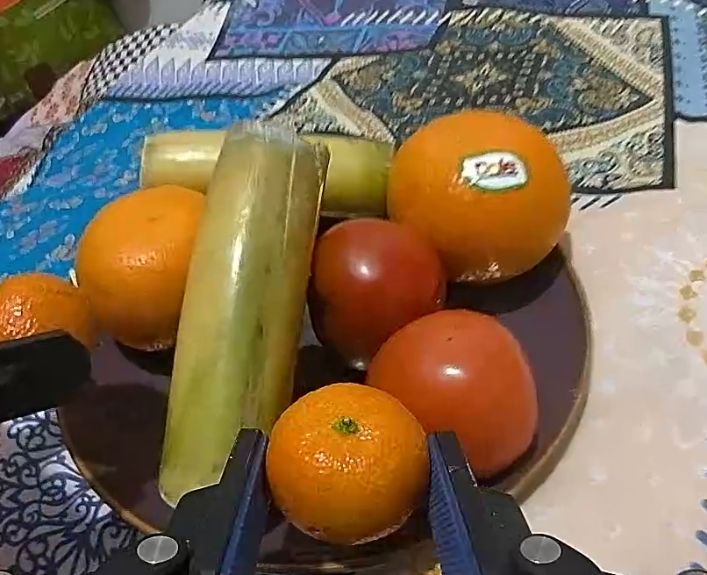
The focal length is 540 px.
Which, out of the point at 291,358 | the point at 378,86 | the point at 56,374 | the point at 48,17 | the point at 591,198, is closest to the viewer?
the point at 56,374

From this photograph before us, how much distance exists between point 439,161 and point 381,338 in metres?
0.063

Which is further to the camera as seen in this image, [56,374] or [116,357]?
[116,357]

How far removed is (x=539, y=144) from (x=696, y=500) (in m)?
0.125

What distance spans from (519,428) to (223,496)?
0.254ft

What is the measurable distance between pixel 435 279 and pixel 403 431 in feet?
0.220

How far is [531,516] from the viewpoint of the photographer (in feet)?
0.458

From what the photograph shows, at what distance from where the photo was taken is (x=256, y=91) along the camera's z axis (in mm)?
397

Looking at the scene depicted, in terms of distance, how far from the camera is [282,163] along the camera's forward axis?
0.507 ft

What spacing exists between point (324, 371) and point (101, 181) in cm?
22.7

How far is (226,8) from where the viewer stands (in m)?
0.444

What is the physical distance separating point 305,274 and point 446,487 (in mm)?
78

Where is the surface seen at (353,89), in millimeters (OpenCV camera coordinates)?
(1, -133, 347)

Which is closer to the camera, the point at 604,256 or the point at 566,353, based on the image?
the point at 566,353

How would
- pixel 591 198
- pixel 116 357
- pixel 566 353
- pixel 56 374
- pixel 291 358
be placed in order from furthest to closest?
1. pixel 591 198
2. pixel 116 357
3. pixel 566 353
4. pixel 291 358
5. pixel 56 374

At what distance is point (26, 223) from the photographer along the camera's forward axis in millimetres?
290

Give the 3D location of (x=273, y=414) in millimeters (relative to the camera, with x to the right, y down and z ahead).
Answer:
(-21, 33, 138)

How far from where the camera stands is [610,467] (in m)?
0.143

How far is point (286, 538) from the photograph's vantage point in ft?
0.435

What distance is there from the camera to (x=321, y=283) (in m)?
0.161

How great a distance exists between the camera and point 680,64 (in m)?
0.278

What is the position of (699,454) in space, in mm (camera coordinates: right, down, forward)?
(105, 49, 134)

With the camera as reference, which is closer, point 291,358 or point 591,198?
point 291,358
